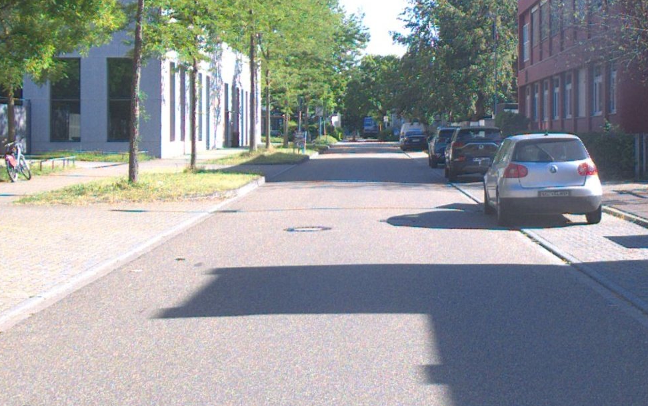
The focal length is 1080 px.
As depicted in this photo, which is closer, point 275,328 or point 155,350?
point 155,350

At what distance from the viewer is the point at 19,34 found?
29.4m

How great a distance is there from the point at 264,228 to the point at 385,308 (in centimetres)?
799

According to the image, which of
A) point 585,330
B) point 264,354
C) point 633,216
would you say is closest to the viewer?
point 264,354

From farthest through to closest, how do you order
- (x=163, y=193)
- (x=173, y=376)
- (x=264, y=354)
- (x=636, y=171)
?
(x=636, y=171)
(x=163, y=193)
(x=264, y=354)
(x=173, y=376)

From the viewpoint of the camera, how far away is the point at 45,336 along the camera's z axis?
8616 mm

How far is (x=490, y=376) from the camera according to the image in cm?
680

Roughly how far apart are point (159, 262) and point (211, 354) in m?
5.66

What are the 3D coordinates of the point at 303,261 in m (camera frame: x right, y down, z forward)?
(-0.24, 0.65, 12.80)

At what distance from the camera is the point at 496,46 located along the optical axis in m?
72.0

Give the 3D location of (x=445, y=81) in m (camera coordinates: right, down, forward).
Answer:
(8.29, -7.96, 73.27)

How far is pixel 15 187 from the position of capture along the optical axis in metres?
27.9

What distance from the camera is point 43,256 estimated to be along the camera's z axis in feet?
45.3

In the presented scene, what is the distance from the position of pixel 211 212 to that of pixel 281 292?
443 inches

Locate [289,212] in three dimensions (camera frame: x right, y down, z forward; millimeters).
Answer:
(-655, 156, 20943)

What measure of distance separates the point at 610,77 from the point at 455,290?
95.3 feet

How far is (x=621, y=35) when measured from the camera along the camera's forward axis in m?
31.2

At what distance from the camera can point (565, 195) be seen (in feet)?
57.1

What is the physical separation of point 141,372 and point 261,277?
4499 mm

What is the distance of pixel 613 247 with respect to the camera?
14.2 m

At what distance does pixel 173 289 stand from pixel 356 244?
4.44 meters

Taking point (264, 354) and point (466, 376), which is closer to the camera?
point (466, 376)

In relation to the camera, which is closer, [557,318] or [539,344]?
[539,344]
